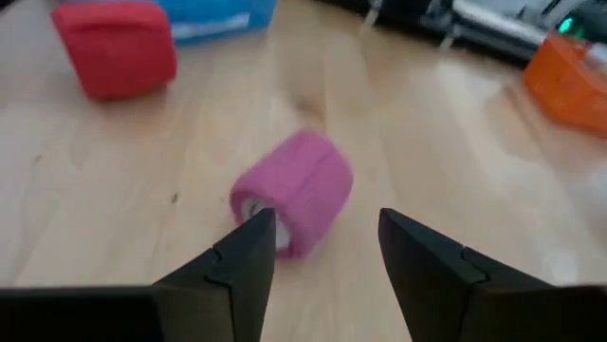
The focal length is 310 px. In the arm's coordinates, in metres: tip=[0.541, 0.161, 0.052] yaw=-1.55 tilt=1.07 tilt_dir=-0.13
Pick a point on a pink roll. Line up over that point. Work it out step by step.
Pink roll: pixel (291, 190)
Where the gripper would land: (289, 281)
Offset right in the image ≈ -0.012 m
Offset up in the image ≈ 0.022 m
Image right, in the arm's axes = (cos(yaw), sin(yaw)) = (cos(-1.55), sin(-1.55)) = (0.021, -1.000)
Image up, in the arm's axes = (-sin(yaw), cos(yaw)) = (1.000, 0.021)
Move = offset right × image right + offset up × image up = -0.012 × (0.021, -1.000) + 0.022 × (1.000, 0.021) = (0.022, 0.012) m
Goal = tip + move = (0.541, 0.161) + (0.022, 0.012) = (0.563, 0.173) m
Distance to move = √(0.022² + 0.012²) = 0.025 m
Lined up to begin with (within 0.02 m)? 0.025 ≥ 0.02, so no
